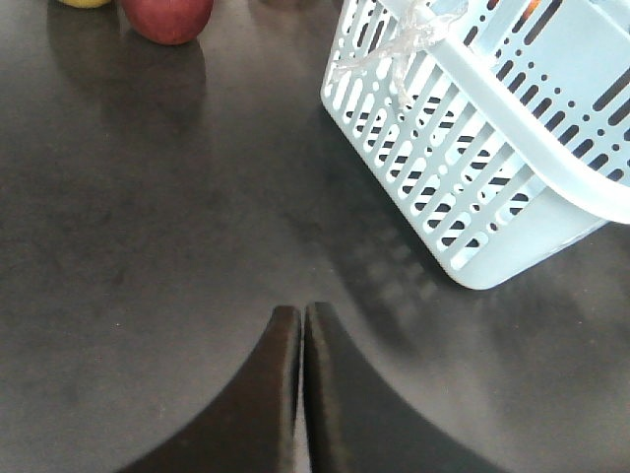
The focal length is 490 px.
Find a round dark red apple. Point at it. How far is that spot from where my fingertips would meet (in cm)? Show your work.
Where the fingertips would meet: at (303, 338), depth: about 12.0 cm
Round dark red apple: at (167, 22), depth: about 39.9 cm
Ahead = object depth - fingertip depth = 39.9 - 12.0 = 27.9 cm
Right of the fingertips: about -10.9 cm
Down from the fingertips: about -18.9 cm
Total distance = sqrt(ahead^2 + right^2 + down^2) = sqrt(27.9^2 + (-10.9)^2 + (-18.9)^2) = 35.4 cm
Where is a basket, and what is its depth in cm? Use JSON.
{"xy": [504, 163], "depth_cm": 26.6}
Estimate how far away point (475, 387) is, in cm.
32.2
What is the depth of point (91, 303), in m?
0.291
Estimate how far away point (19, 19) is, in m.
0.412
